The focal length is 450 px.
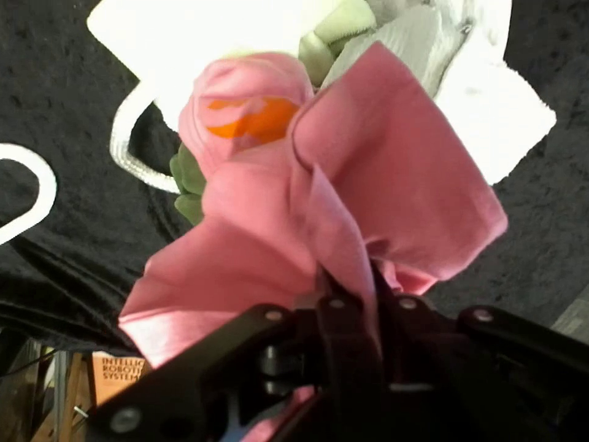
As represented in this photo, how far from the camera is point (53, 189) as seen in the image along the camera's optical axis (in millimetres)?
414

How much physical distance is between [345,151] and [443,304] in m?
0.405

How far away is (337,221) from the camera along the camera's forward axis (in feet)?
0.473

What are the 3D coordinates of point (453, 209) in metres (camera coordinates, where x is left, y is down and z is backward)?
(-0.056, -0.004, -0.165)

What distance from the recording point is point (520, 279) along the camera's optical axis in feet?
1.664

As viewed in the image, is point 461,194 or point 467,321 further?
point 461,194

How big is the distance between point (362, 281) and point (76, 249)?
40.7 cm

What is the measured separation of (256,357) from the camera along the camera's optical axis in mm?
115

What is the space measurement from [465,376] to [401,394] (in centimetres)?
1.3

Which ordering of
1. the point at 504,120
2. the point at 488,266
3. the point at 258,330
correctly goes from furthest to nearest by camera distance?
the point at 488,266, the point at 504,120, the point at 258,330

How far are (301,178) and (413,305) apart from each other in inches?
2.21

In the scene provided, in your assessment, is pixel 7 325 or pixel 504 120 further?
pixel 7 325

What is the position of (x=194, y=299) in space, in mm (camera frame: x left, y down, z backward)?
(36, 28, -161)

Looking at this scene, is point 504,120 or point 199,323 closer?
point 199,323

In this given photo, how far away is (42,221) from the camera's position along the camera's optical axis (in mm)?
439

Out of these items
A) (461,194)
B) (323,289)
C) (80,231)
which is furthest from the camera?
(80,231)

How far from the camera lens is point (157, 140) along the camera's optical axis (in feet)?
1.319

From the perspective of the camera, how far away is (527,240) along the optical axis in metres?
0.479

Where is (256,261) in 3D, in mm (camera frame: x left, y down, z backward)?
(14, 15, -164)

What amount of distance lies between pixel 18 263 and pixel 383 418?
490 mm

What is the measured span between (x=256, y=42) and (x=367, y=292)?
0.217m

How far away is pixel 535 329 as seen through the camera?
0.388ft

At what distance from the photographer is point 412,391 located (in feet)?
0.319
